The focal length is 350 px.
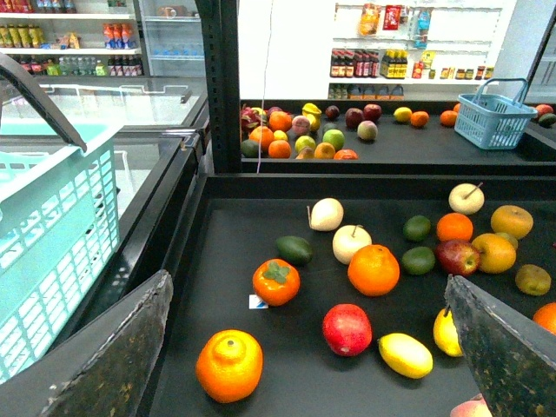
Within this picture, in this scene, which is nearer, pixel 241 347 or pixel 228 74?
pixel 241 347

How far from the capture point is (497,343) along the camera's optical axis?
8.0 cm

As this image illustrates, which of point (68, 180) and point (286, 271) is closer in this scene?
point (68, 180)

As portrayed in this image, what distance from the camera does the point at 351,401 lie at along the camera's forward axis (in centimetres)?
50.5

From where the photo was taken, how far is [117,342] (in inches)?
2.85

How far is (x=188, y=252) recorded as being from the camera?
0.744m

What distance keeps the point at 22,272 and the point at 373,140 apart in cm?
138.2

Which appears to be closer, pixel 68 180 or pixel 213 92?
pixel 68 180

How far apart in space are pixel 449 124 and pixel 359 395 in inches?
59.60

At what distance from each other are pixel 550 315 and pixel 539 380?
663mm

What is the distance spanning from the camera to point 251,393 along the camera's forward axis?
51.2 cm

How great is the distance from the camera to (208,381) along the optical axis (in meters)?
0.475

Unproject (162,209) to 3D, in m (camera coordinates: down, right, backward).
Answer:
(-0.005, -0.221, -0.664)

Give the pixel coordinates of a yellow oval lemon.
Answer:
(405,354)

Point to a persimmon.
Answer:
(274,282)

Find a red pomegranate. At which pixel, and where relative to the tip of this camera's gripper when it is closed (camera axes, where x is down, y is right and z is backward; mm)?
(346, 327), offset (160, 99, -441)

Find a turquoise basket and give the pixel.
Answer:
(51, 234)

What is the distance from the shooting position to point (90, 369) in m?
0.064

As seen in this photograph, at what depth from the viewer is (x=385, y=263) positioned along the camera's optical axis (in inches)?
25.65

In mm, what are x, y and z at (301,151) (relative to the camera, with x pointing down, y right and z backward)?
(-214, 86, -1219)

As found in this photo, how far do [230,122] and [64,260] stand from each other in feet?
2.141
